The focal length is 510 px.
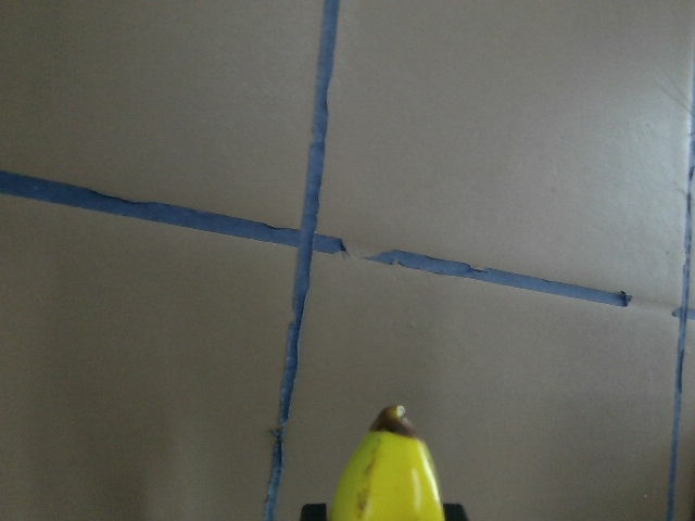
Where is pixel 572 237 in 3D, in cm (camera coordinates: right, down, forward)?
(17.8, -2.1, 40.1)

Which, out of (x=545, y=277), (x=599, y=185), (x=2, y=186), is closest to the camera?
(x=2, y=186)

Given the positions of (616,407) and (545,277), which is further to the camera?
(616,407)

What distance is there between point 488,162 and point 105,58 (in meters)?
0.25

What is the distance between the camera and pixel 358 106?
0.31 m

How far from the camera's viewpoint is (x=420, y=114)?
1.084 feet

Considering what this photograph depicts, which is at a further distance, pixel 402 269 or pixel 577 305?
pixel 577 305

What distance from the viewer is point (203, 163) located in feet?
0.86

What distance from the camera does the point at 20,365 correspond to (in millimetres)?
224

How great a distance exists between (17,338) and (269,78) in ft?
0.59

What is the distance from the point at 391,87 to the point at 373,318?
146 millimetres

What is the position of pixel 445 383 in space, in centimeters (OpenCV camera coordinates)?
(6.5, 8.1, 33.8)

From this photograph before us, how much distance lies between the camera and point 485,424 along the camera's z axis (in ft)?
1.16

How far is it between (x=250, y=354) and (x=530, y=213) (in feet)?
0.76

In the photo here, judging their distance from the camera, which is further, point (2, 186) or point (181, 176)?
point (181, 176)

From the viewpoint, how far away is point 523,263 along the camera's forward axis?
37.4 centimetres

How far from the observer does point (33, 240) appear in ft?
0.74

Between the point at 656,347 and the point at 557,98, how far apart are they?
9.53 inches

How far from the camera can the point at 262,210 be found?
27.8cm

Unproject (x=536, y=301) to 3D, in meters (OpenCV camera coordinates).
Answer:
(0.142, 0.028, 0.380)

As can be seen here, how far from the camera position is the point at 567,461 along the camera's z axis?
39.5 cm

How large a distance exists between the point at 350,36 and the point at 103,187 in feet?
0.55

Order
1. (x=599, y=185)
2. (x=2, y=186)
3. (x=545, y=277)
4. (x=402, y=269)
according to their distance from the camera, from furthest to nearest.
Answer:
(x=599, y=185) > (x=545, y=277) > (x=402, y=269) > (x=2, y=186)
